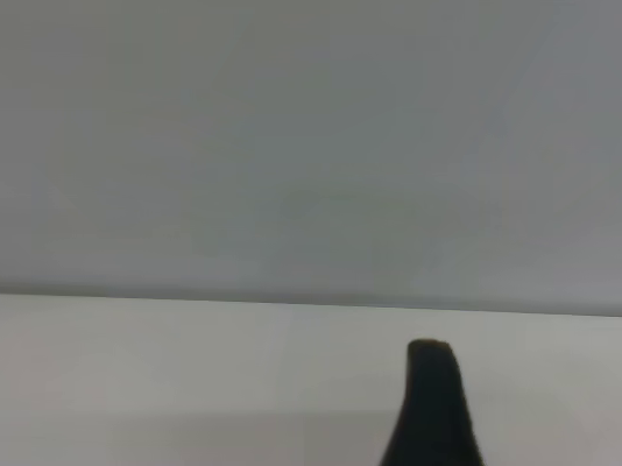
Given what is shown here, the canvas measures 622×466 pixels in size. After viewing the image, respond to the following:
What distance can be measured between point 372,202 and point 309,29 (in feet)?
0.58

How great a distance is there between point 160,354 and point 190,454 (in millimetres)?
85

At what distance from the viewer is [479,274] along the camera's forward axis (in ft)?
2.17

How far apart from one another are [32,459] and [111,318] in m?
0.12

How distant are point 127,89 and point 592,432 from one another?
49.2cm

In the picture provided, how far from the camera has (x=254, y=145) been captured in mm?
475

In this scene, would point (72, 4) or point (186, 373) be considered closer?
point (72, 4)

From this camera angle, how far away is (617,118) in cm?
50.7

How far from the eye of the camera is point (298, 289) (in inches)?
25.20

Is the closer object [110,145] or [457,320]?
[110,145]

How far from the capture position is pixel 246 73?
42.3 centimetres

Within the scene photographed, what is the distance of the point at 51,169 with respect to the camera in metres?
0.48

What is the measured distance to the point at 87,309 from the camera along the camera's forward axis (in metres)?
0.57

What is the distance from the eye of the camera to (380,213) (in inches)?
22.03

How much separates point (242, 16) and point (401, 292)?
0.35 m

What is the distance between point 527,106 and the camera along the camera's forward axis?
480 mm

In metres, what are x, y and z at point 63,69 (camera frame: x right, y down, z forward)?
(-0.141, -0.094, 0.415)

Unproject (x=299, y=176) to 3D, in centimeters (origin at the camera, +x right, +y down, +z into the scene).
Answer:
(-0.8, -4.0, 50.7)

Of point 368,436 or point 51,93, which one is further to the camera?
point 368,436

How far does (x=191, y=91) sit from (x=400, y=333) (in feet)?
1.10

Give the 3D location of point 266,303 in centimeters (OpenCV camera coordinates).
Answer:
(-4.0, 6.3, 63.9)
